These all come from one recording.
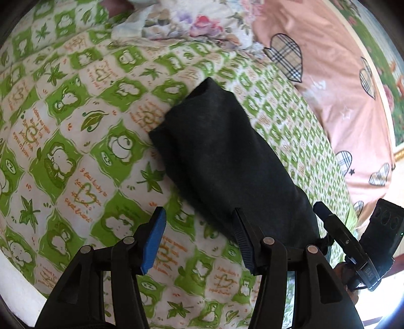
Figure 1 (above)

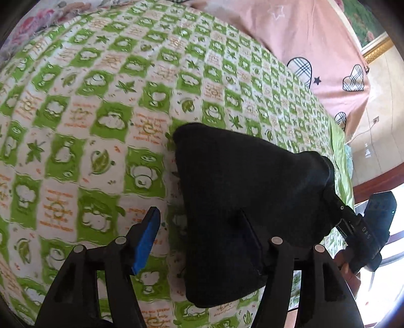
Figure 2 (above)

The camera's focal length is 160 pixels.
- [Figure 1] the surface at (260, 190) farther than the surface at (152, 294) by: 0.073 meters
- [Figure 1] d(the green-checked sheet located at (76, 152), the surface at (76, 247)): 0.071 meters
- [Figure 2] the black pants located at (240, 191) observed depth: 0.123 meters
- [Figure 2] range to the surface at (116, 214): 0.109 meters
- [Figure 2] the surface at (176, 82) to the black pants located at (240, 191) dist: 0.160 meters
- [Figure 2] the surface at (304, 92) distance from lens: 0.417 meters
